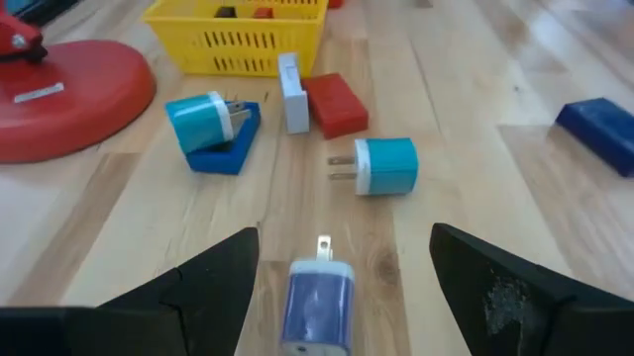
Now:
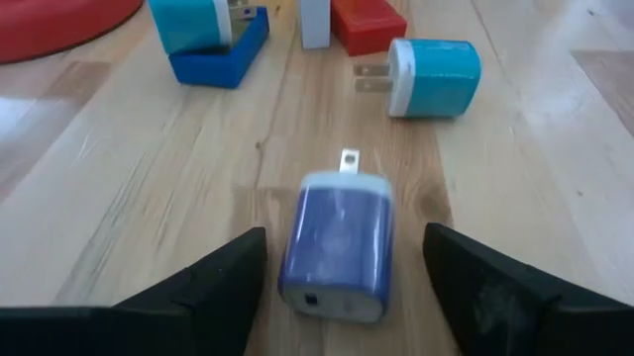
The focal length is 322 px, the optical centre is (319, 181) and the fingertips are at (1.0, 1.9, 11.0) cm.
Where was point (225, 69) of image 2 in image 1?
[228, 162]
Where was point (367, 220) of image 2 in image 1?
[335, 295]
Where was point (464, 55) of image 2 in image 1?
[406, 152]
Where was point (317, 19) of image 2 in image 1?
[298, 112]
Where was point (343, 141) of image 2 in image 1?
[322, 218]
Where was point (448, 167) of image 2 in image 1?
[399, 236]
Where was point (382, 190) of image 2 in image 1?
[345, 272]
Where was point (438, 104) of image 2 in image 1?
[391, 186]
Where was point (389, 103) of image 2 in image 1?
[355, 186]
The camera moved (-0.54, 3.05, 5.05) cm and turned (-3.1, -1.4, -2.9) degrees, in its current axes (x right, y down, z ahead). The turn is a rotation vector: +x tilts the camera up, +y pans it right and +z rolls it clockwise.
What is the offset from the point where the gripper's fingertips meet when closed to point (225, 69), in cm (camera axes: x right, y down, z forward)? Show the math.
Match in image 1: (228, 162)
Lens distortion: small
With the camera's turn undone = (228, 162) rotated by (3.1, 1.4, 2.9) degrees = (238, 140)
Shift in y = 140 − 69 = 71 px
Pixels from centre = 140 − 181 = -41 px
Depth = (focal length × move down − pixels from centre × move ahead) / shift = (322 × 3.05 − (-41) × 5.05) / 71 = (982.1 − (-207.05)) / 71 = 1189.15 / 71 = 16.7 cm
Right of the camera = (x − centre x) × depth / focal length = (225 − 319) × 16.7 / 322 = -4.9 cm
Down from the camera = (y − centre y) × depth / focal length = (69 − 181) × 16.7 / 322 = -5.8 cm
Offset = (right, down, depth) − fingertips = (-4.9, -5.8, 16.7) − (1.0, 1.9, 11.0) = (-5.9, -7.7, 5.7) cm
Would closing now pinch that exact spot? no
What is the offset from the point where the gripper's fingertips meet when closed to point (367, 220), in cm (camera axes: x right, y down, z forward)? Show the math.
Match in image 1: (335, 295)
Lens distortion: small
With the camera's turn undone = (335, 295) rotated by (3.1, 1.4, 2.9) degrees = (337, 277)
Shift in y = 277 − 220 = 57 px
Pixels from centre = 277 − 181 = 96 px
Depth = (focal length × move down − pixels from centre × move ahead) / shift = (322 × 3.05 − 96 × 5.05) / 57 = (982.1 − 484.8) / 57 = 497.3 / 57 = 8.7 cm
Right of the camera = (x − centre x) × depth / focal length = (367 − 319) × 8.7 / 322 = 1.3 cm
Down from the camera = (y − centre y) × depth / focal length = (220 − 181) × 8.7 / 322 = 1.1 cm
Offset = (right, down, depth) − fingertips = (1.3, 1.1, 8.7) − (1.0, 1.9, 11.0) = (0.3, -0.8, -2.3) cm
Would closing now pinch that exact spot? maybe
